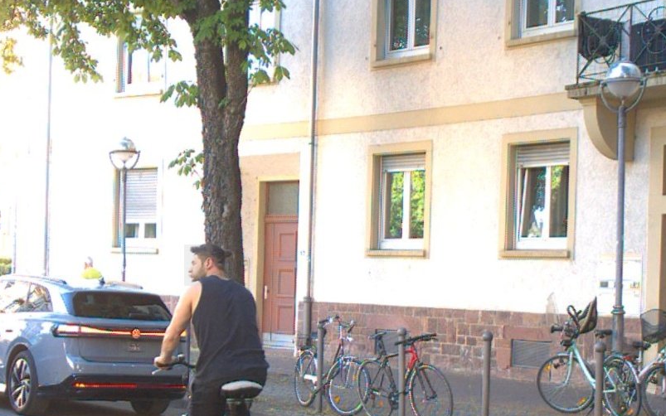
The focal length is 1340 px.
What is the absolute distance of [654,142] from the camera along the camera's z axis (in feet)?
60.1

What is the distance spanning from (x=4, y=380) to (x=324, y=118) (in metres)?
9.66

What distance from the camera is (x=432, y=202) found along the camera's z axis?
2172cm

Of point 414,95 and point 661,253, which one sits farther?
point 414,95

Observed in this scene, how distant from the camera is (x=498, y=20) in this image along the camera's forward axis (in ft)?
68.5

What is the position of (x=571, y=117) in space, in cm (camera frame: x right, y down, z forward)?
(343, -124, 1962)

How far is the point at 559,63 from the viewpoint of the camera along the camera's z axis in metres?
19.9

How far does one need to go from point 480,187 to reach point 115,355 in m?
8.08

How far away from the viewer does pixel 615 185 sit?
61.5 feet

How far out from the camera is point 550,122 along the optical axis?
19833 millimetres

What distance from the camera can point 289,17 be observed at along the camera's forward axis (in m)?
24.5

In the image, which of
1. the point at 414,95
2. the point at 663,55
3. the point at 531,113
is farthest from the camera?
the point at 414,95

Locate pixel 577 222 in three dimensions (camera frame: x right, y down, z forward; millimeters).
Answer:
(3507, 208, 19364)

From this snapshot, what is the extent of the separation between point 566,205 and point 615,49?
3.20 m

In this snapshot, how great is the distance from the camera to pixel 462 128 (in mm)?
21311

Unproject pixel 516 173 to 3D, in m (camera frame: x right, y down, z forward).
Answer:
(2.79, -0.49, 20.52)

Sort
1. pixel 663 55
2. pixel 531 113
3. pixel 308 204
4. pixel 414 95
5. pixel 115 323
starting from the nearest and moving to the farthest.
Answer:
pixel 115 323 < pixel 663 55 < pixel 531 113 < pixel 414 95 < pixel 308 204

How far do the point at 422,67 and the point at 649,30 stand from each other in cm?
535

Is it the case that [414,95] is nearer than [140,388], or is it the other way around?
[140,388]

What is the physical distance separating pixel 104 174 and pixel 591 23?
40.7ft

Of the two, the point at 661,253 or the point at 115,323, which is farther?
the point at 661,253

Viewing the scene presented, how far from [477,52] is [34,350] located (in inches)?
359

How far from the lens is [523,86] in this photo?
2039cm
